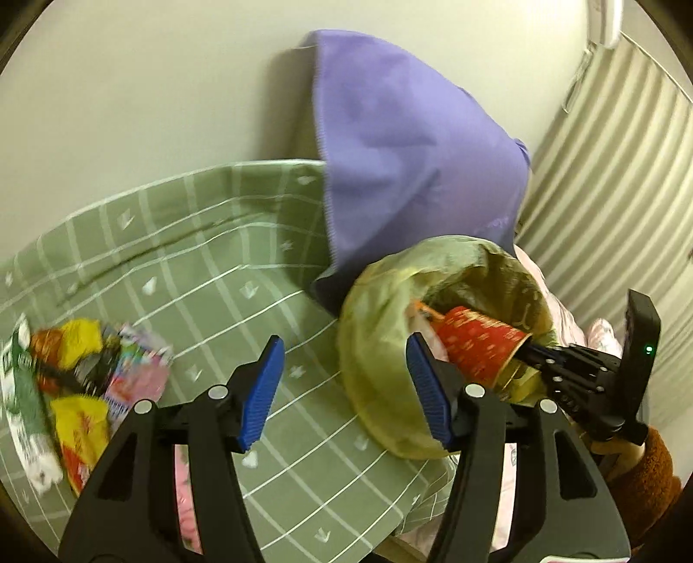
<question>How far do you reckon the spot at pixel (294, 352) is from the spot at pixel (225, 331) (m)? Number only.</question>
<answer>0.072</answer>
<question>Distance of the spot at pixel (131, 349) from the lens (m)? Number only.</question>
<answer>0.184</answer>
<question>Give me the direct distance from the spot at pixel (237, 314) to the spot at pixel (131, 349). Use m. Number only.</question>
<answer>0.116</answer>
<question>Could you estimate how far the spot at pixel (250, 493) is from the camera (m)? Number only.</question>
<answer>0.160</answer>
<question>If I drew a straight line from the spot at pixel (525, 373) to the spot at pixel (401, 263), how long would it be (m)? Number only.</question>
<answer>0.181</answer>
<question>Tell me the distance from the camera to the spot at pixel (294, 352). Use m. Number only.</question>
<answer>0.263</answer>
